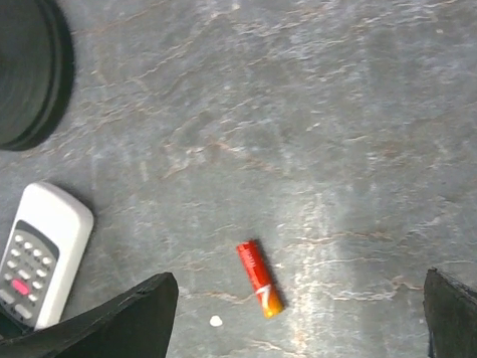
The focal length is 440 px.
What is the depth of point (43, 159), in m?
0.300
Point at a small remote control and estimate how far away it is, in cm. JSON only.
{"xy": [54, 220], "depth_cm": 27.7}
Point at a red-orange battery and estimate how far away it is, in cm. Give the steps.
Pixel: (246, 249)
Endpoints: (245, 243), (275, 314)
Size in the image = √((275 - 245)² + (314 - 243)²) = 77 px
Actual size ≈ 4.2 cm
Distance from the camera = focal length · actual size / size in the image = 440 · 4.2 / 77 = 24.0 cm
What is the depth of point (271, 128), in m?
0.236
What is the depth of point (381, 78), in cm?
21.3
